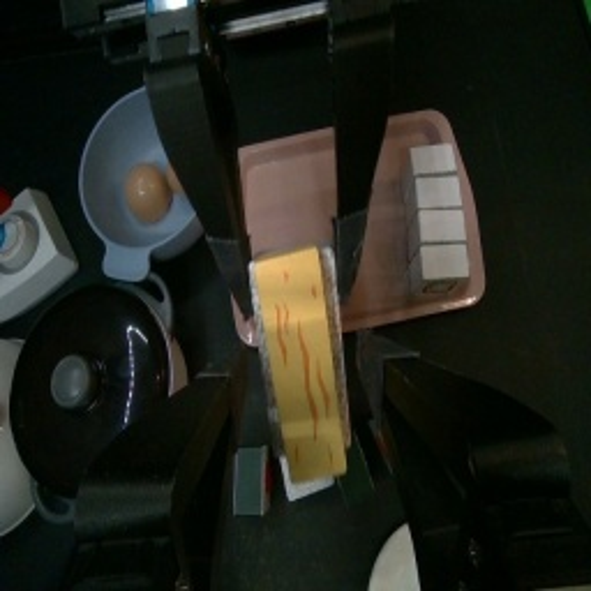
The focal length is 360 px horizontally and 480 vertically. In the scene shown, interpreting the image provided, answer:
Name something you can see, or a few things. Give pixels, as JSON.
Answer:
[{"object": "black pan", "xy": [95, 382]}, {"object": "pink tray", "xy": [301, 199]}, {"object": "grey bowl", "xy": [107, 190]}]

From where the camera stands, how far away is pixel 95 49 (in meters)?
0.39

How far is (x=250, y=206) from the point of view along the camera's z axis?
0.34 meters
